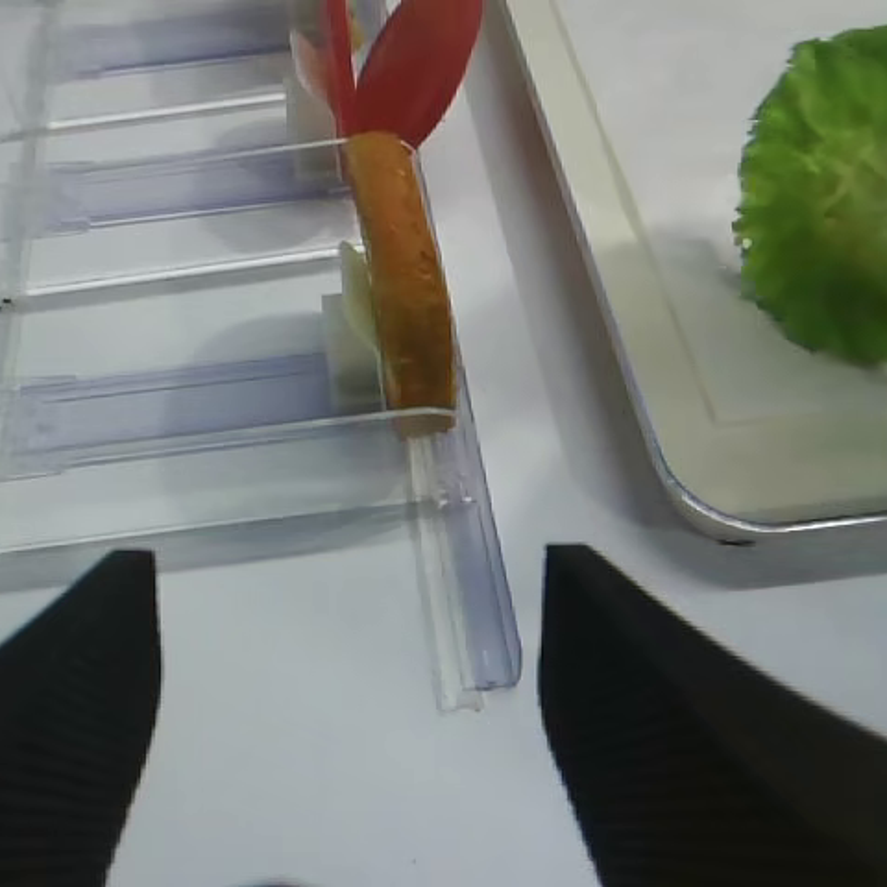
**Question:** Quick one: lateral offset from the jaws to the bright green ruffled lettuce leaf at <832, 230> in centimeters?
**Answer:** right: 17.7

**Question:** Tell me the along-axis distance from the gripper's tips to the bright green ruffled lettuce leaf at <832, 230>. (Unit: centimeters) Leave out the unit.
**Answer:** 22.3

